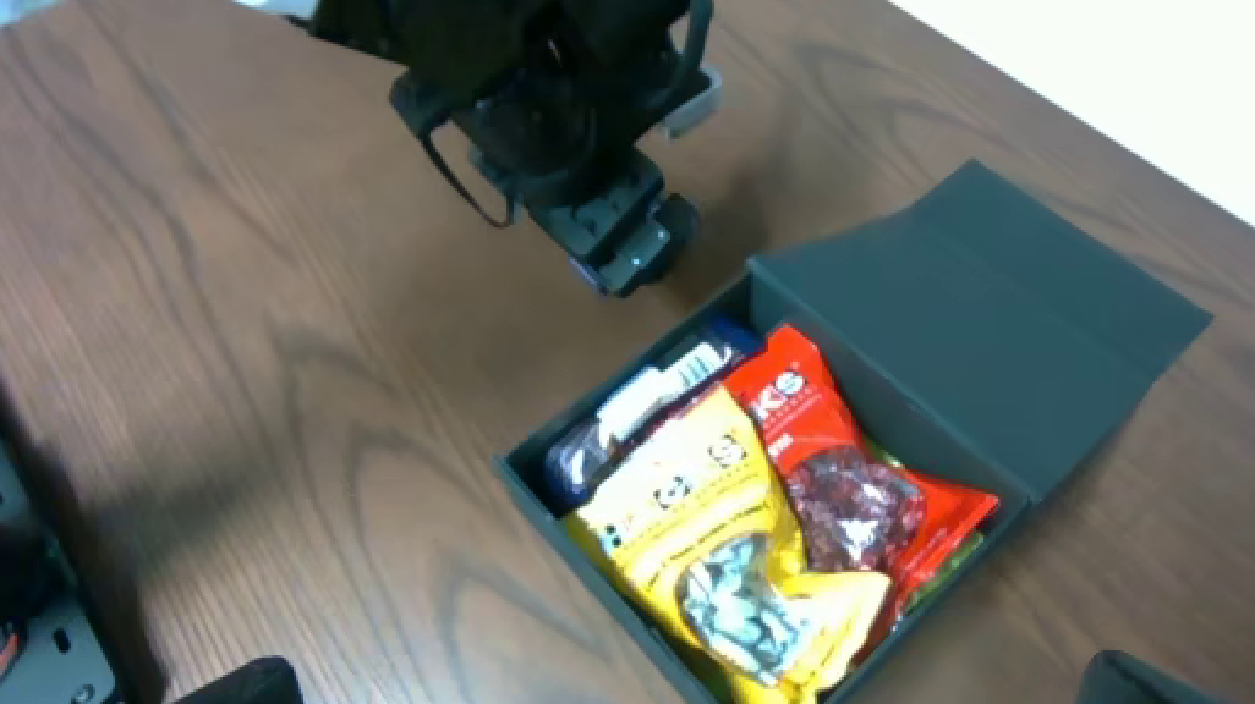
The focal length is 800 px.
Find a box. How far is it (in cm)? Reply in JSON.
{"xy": [996, 333], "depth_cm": 48.3}
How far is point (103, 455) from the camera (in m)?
0.502
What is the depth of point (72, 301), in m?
0.562
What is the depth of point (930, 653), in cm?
42.7
